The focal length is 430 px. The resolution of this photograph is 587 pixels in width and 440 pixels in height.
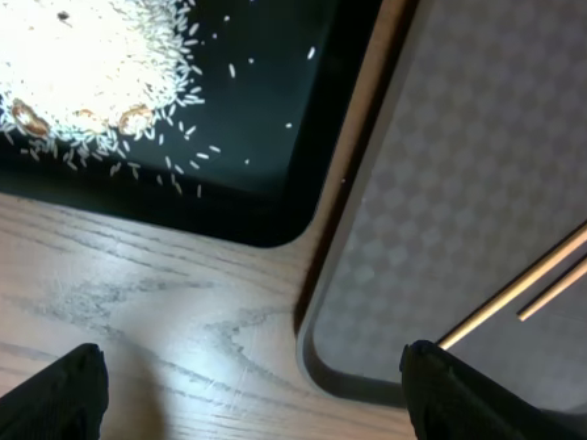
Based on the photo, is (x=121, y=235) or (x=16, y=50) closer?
(x=16, y=50)

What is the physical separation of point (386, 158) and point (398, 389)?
17.0cm

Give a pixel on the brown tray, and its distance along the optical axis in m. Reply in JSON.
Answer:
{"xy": [458, 175], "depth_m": 0.279}

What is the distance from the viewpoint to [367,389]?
30.9 centimetres

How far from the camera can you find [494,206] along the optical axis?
11.51 inches

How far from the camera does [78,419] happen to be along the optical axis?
0.085m

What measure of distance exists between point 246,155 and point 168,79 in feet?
0.194

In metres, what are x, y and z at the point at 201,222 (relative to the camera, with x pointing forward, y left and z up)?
(0.233, 0.051, -0.001)

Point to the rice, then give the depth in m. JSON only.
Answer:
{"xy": [78, 44], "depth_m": 0.206}

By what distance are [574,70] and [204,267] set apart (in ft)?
0.846

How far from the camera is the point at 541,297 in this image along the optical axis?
1.060 ft

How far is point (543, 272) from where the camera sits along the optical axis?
316 millimetres

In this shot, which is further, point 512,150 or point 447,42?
point 512,150

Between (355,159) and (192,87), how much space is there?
0.105 m

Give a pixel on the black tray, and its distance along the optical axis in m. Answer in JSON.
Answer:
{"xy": [261, 175], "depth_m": 0.250}

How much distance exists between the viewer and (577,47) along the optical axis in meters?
0.272

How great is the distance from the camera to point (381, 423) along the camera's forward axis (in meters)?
0.333

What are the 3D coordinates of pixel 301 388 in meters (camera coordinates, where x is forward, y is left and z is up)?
(0.307, -0.005, -0.120)

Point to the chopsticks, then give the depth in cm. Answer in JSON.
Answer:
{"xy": [554, 263], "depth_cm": 31.6}

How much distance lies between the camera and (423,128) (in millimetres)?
264

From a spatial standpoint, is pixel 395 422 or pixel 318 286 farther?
pixel 395 422
